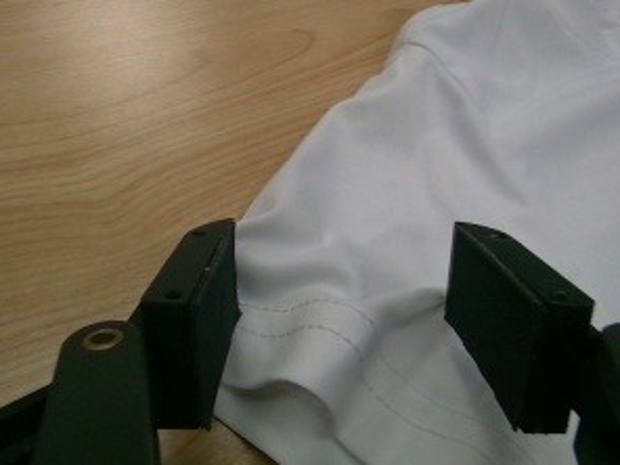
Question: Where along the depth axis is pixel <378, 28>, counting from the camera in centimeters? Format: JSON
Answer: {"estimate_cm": 18.0}

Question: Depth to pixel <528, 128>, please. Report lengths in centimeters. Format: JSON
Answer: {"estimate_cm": 15.3}

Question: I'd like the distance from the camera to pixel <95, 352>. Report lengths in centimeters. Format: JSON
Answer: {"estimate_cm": 6.1}

